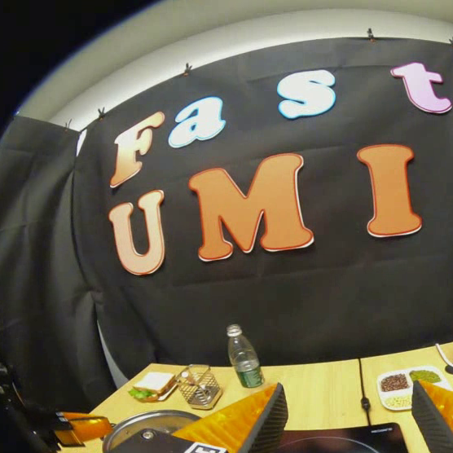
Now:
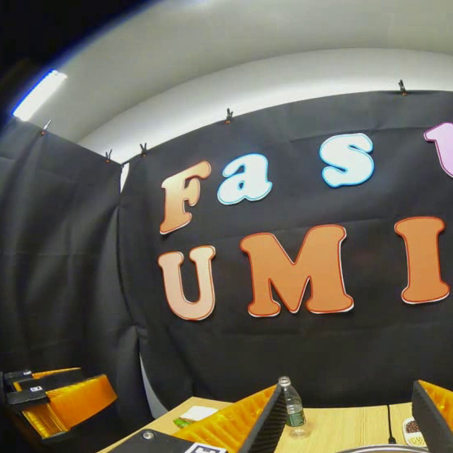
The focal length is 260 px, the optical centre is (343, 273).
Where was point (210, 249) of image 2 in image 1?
[159, 193]
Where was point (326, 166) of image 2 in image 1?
[283, 100]
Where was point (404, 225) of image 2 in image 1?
[368, 152]
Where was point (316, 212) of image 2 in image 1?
[271, 143]
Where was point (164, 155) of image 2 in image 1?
[120, 114]
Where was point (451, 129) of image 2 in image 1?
[421, 69]
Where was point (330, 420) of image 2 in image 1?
[295, 378]
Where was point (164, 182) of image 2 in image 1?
[118, 138]
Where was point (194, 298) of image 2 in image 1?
[144, 249]
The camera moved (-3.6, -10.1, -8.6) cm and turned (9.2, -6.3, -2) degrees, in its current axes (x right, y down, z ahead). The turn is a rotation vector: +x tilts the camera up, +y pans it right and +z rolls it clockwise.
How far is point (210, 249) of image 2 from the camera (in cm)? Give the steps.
In image 1: (159, 193)
Lens distortion: too large to triangulate
Depth ~ 83.8 cm
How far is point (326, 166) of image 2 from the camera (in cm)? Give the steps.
In image 1: (283, 100)
Lens distortion: too large to triangulate
Depth ~ 83.4 cm
